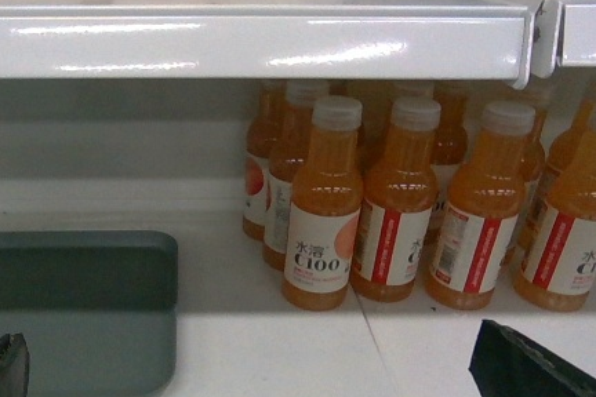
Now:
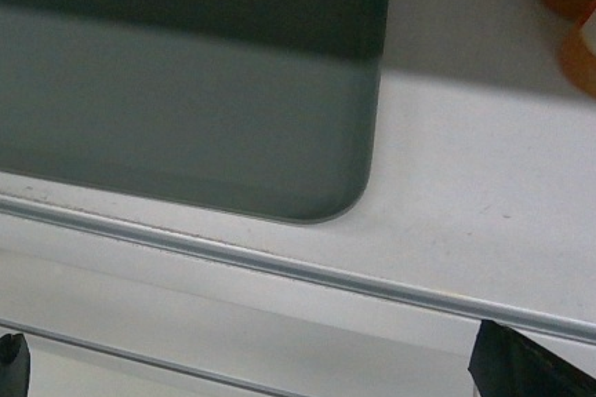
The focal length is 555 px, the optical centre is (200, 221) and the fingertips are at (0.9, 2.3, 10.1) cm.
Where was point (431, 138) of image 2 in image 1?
[215, 345]
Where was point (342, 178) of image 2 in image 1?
[162, 373]
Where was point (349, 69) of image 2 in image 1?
[160, 314]
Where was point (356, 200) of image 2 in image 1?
[171, 383]
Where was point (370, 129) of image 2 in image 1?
[175, 344]
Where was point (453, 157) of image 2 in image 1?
[229, 353]
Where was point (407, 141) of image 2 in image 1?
[201, 348]
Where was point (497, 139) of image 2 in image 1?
[254, 339]
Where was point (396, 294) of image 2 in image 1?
out of view
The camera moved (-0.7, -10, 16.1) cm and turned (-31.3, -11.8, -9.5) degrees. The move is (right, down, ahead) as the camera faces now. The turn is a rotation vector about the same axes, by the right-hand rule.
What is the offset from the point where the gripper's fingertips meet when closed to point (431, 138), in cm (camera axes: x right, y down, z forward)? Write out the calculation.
In image 1: (215, 345)
Lens distortion: small
With the camera's turn undone = (215, 345) rotated by (31.3, 11.8, 9.5) degrees = (341, 44)
Shift in y = 44 - 138 = -94 px
Pixels from centre = 44 - 221 = -177 px
Depth = (focal length * move down - pixels from centre * move ahead) / shift = (555 * (-10) - (-177) * 16.1) / (-94) = (-5550 - (-2849.7)) / (-94) = -2700.3 / (-94) = 28.7 cm
Right of the camera = (x - centre x) * depth / focal length = (431 - 200) * 28.7 / 555 = 11.9 cm
Down from the camera = (y - centre y) * depth / focal length = (138 - 221) * 28.7 / 555 = -4.3 cm
Offset = (right, down, depth) - fingertips = (11.9, -4.3, 28.7) - (0.9, 2.3, 10.1) = (11.0, -6.6, 18.6) cm
Is that point where the fingertips would close? no
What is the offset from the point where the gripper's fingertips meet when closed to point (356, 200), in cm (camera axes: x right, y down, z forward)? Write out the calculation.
In image 1: (171, 383)
Lens distortion: small
With the camera's turn undone = (171, 383) rotated by (31.3, 11.8, 9.5) degrees = (288, 75)
Shift in y = 75 - 200 = -125 px
Pixels from centre = 75 - 221 = -146 px
Depth = (focal length * move down - pixels from centre * move ahead) / shift = (555 * (-10) - (-146) * 16.1) / (-125) = (-5550 - (-2350.6)) / (-125) = -3199.4 / (-125) = 25.6 cm
Right of the camera = (x - centre x) * depth / focal length = (356 - 200) * 25.6 / 555 = 7.2 cm
Down from the camera = (y - centre y) * depth / focal length = (200 - 221) * 25.6 / 555 = -1.0 cm
Offset = (right, down, depth) - fingertips = (7.2, -1.0, 25.6) - (0.9, 2.3, 10.1) = (6.3, -3.3, 15.5) cm
Is that point where the fingertips would close? no
